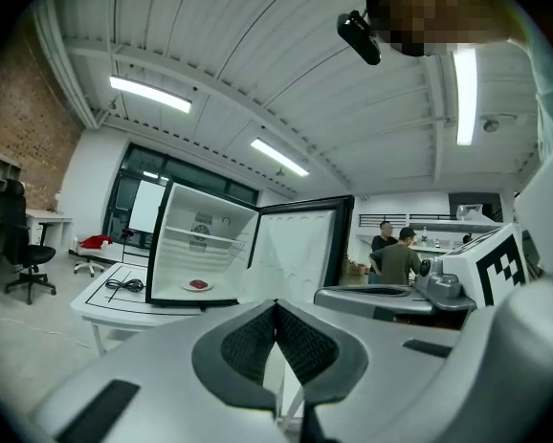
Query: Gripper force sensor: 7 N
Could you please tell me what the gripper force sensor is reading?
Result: The gripper force sensor is reading 7 N.
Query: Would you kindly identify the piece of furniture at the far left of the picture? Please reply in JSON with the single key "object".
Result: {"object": "black office chair"}
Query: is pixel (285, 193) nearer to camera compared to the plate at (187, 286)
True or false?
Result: False
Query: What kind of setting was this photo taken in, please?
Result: An indoor workshop or office
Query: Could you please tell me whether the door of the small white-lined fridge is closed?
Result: No, the door is wide open.
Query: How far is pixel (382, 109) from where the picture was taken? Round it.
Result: Pixel (382, 109) is at a depth of 1.2 m.
